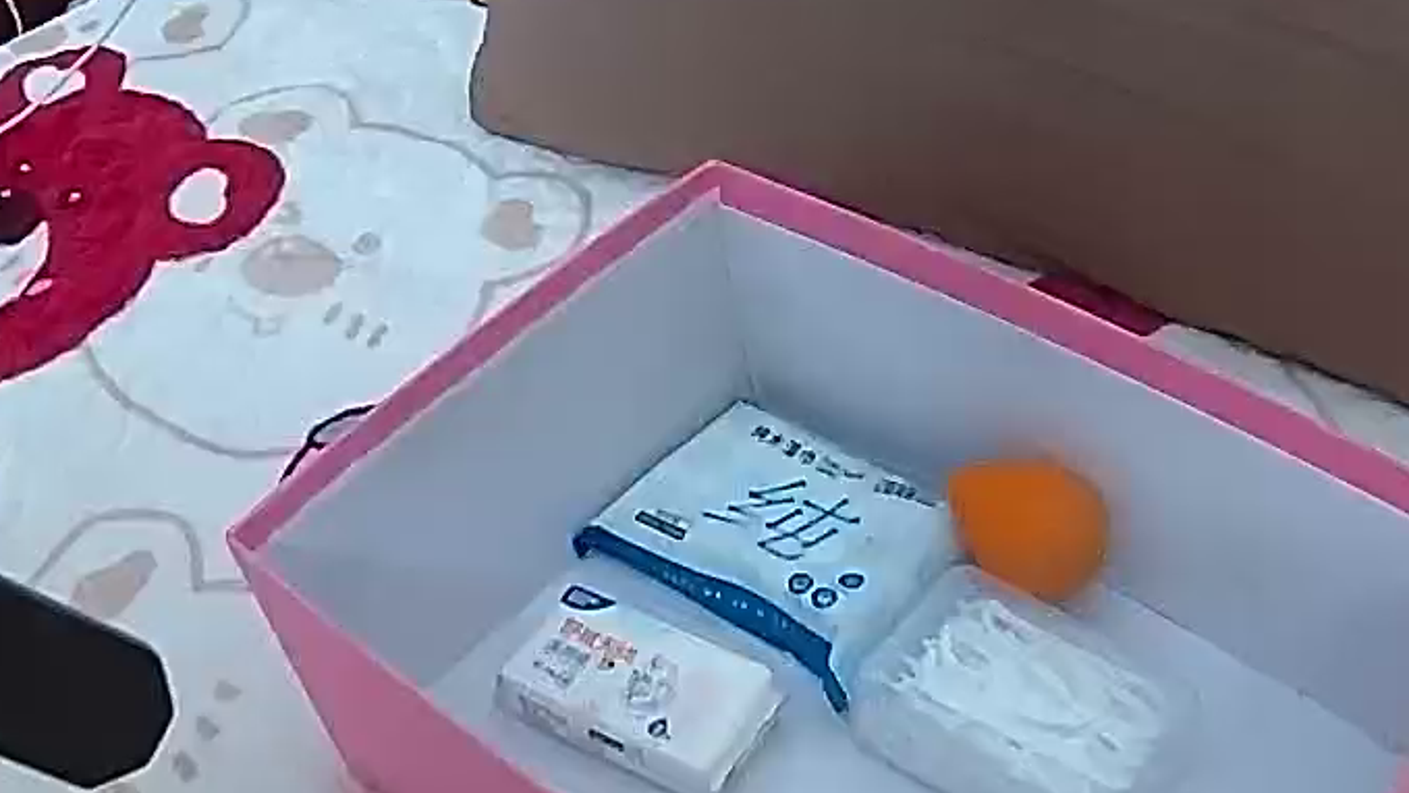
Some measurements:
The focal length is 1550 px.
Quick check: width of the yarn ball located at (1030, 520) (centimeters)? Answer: 4.5 cm
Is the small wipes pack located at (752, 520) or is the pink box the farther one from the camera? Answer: the small wipes pack
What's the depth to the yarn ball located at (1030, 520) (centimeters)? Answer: 45.4 cm
